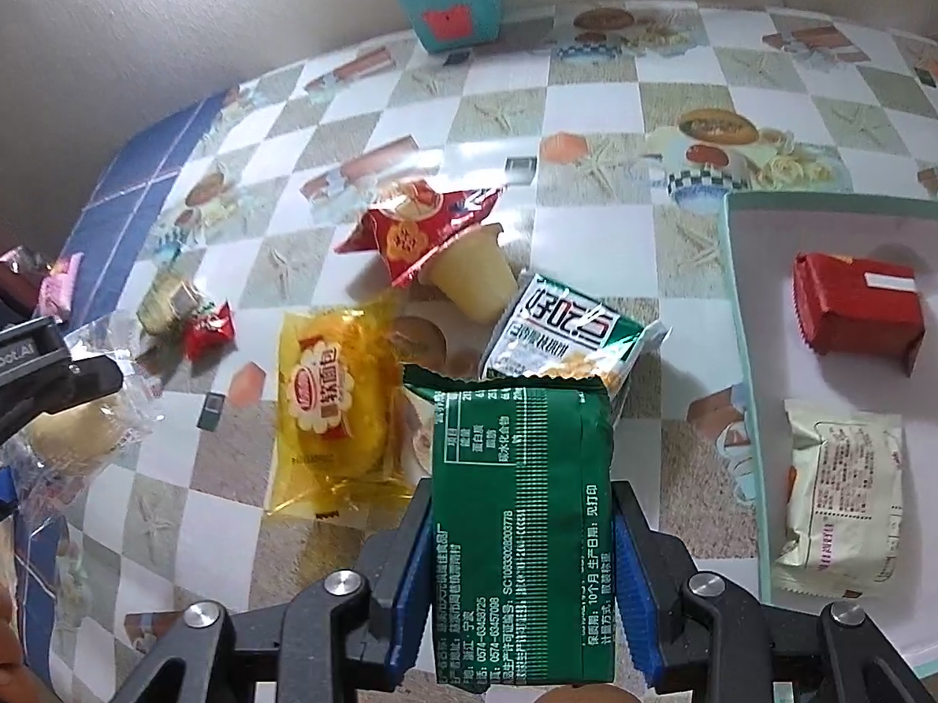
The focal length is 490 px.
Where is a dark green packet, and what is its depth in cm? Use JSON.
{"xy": [520, 451], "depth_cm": 10.0}
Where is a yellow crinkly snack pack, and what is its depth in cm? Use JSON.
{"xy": [336, 469], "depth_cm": 19.6}
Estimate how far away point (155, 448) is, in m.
0.258
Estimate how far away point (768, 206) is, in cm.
21.4
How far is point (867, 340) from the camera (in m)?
0.181
